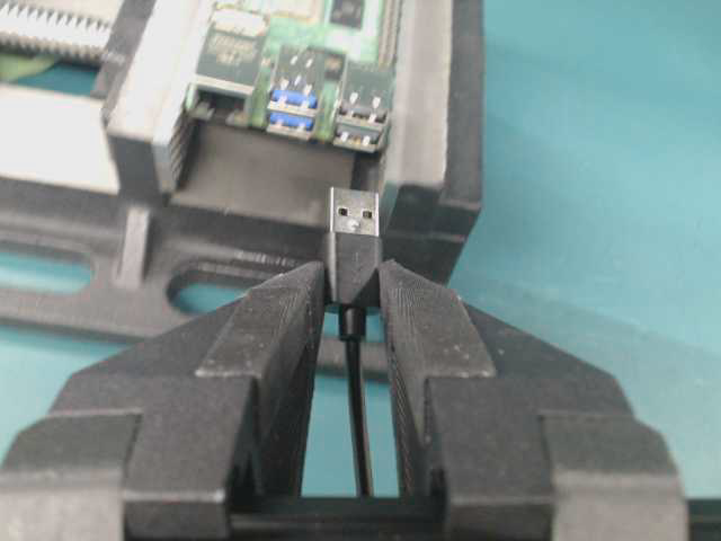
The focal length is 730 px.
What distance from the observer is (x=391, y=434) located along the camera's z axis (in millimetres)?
215

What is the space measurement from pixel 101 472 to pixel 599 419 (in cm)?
5.1

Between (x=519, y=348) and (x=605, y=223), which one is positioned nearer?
(x=519, y=348)

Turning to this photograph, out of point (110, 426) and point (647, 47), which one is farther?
point (647, 47)

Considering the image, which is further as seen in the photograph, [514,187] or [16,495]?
[514,187]

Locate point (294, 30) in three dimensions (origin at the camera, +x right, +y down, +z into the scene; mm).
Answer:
(-18, -74, 219)

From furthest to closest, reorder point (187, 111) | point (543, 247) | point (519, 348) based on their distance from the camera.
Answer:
point (543, 247) > point (187, 111) > point (519, 348)

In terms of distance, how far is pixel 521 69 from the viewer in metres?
0.306

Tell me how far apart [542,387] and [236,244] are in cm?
15.1

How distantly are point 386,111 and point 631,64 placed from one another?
6.85 inches

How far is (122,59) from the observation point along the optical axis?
8.27 inches

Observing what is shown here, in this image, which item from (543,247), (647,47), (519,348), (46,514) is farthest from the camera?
(647,47)

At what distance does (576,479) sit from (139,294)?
16.8 centimetres

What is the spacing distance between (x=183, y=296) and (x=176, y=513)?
16.3 centimetres

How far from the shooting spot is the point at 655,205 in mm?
279

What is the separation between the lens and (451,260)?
22.5 centimetres

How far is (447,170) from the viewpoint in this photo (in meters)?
0.209

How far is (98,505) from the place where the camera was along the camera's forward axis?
0.068 metres

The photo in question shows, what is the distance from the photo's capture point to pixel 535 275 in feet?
0.837

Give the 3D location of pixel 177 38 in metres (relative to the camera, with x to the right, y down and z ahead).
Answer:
(-0.051, -0.069, 0.210)

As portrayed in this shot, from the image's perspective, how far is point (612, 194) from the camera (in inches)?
10.99

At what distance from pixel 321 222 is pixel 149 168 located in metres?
0.051

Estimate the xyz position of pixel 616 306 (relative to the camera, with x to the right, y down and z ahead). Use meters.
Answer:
(0.090, 0.009, 0.254)
